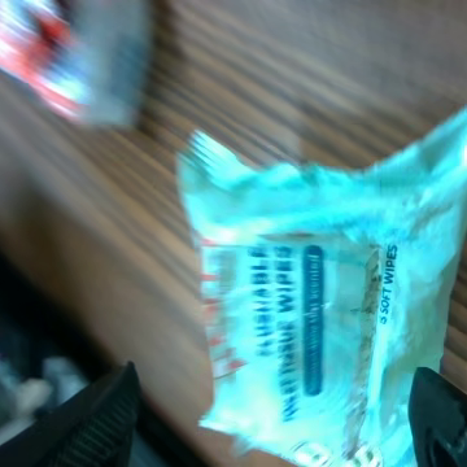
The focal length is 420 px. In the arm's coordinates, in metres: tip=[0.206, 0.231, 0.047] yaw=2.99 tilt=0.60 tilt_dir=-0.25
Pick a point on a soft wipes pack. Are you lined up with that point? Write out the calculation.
Soft wipes pack: at (315, 299)
Spot straight below the gripper: (318, 341)
Offset right in the picture ≈ -0.001 m
Offset up in the picture ≈ 0.013 m
Picture right, in the arm's axes = (cos(yaw), sin(yaw)) = (cos(2.99), sin(2.99)) = (-0.989, 0.151)
Picture up, in the arm's axes = (-sin(yaw), cos(yaw)) = (-0.151, -0.989)
Move = offset right × picture right + offset up × picture up = -0.001 × (-0.989, 0.151) + 0.013 × (-0.151, -0.989) = (-0.001, -0.013) m
Target = tip + move = (0.206, 0.231) + (-0.001, -0.013) = (0.205, 0.218) m
Length of the move = √((-0.001)² + (-0.013)²) = 0.013 m
Lined up (within 0.02 m)? 0.013 < 0.02, so yes
